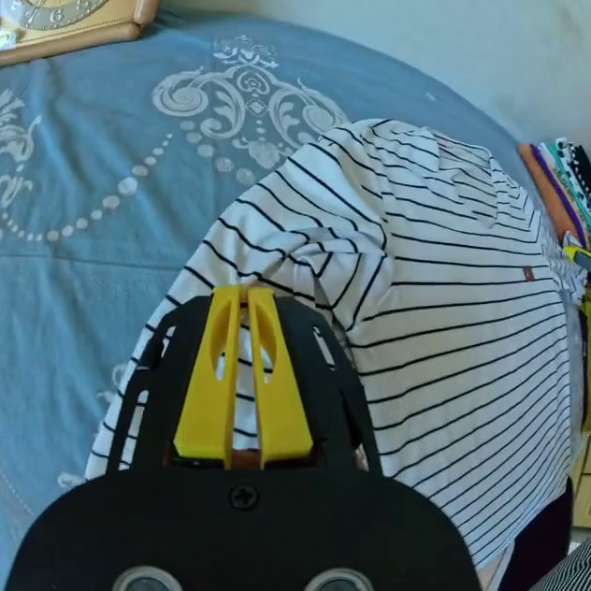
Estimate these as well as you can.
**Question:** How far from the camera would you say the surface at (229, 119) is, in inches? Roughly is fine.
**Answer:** Approx. 13 inches

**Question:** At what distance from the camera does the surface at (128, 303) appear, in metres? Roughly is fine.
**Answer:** Approx. 0.23 metres

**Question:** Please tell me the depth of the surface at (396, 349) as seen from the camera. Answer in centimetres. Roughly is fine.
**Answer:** Approx. 30 centimetres

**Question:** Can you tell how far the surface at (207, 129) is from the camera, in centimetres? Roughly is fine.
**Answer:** Approx. 31 centimetres

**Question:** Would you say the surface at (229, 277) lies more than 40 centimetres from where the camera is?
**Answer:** No

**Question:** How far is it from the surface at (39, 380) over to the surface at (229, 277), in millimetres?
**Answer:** Approx. 228 millimetres

